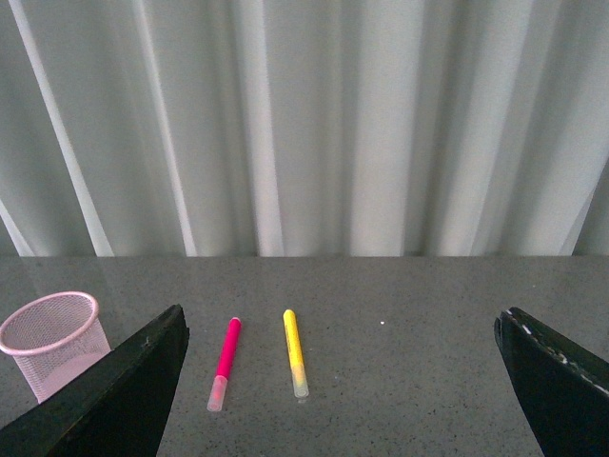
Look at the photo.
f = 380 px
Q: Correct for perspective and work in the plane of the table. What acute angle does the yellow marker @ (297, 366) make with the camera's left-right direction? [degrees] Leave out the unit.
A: 82
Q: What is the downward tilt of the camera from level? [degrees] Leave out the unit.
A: 29
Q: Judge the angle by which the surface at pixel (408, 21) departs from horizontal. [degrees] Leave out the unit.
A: 89
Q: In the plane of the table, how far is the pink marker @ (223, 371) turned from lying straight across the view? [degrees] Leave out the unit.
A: 88
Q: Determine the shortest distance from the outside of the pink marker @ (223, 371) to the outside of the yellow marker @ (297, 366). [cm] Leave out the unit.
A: 5.8
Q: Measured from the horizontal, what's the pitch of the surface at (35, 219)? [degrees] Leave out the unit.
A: 86
